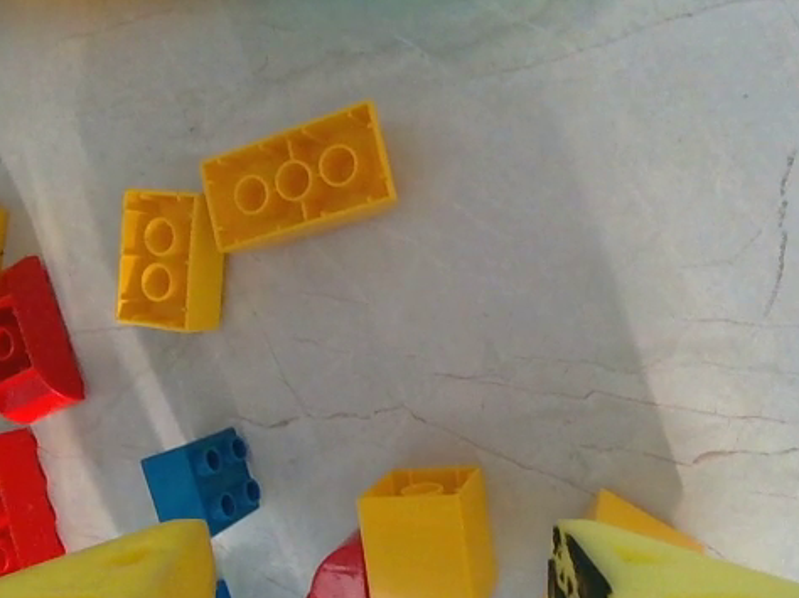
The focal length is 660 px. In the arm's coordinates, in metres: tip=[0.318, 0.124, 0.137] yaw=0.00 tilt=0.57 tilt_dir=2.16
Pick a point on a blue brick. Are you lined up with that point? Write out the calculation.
Blue brick: pixel (199, 480)
Where the gripper would land: (510, 415)
Error right in the picture ≈ -0.099 m
Error up in the picture ≈ -0.022 m
Picture right, in the arm's axes = (cos(yaw), sin(yaw)) = (cos(0.00), sin(0.00)) = (1.000, 0.000)
Picture up, in the arm's axes = (-sin(yaw), cos(yaw)) = (0.000, 1.000)
Move = error right × picture right + error up × picture up = -0.099 × (1.000, 0.000) + (-0.022) × (0.000, 1.000) = (-0.099, -0.022) m
Target = tip + move = (0.318, 0.124) + (-0.099, -0.022) = (0.219, 0.102) m
Length of the move = √((-0.099)² + (-0.022)²) = 0.101 m
Lined up (within 0.02 m)? 0.101 ≥ 0.02, so no
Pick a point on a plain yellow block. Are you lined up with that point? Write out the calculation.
Plain yellow block: pixel (423, 521)
Where the gripper would land: (510, 415)
Error right in the picture ≈ -0.021 m
Error up in the picture ≈ -0.026 m
Picture right, in the arm's axes = (cos(yaw), sin(yaw)) = (cos(0.00), sin(0.00)) = (1.000, 0.000)
Picture up, in the arm's axes = (-sin(yaw), cos(yaw)) = (0.000, 1.000)
Move = error right × picture right + error up × picture up = -0.021 × (1.000, 0.000) + (-0.026) × (0.000, 1.000) = (-0.021, -0.026) m
Target = tip + move = (0.318, 0.124) + (-0.021, -0.026) = (0.297, 0.098) m
Length of the move = √((-0.021)² + (-0.026)²) = 0.033 m
Lined up (within 0.02 m)? 0.033 ≥ 0.02, so no
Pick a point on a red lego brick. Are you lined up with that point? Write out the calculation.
Red lego brick: pixel (12, 319)
Where the gripper would land: (510, 415)
Error right in the picture ≈ -0.193 m
Error up in the picture ≈ 0.032 m
Picture right, in the arm's axes = (cos(yaw), sin(yaw)) = (cos(0.00), sin(0.00)) = (1.000, 0.000)
Picture up, in the arm's axes = (-sin(yaw), cos(yaw)) = (0.000, 1.000)
Move = error right × picture right + error up × picture up = -0.193 × (1.000, 0.000) + 0.032 × (0.000, 1.000) = (-0.193, 0.032) m
Target = tip + move = (0.318, 0.124) + (-0.193, 0.032) = (0.125, 0.156) m
Length of the move = √((-0.193)² + 0.032²) = 0.196 m
Lined up (within 0.02 m)? 0.196 ≥ 0.02, so no
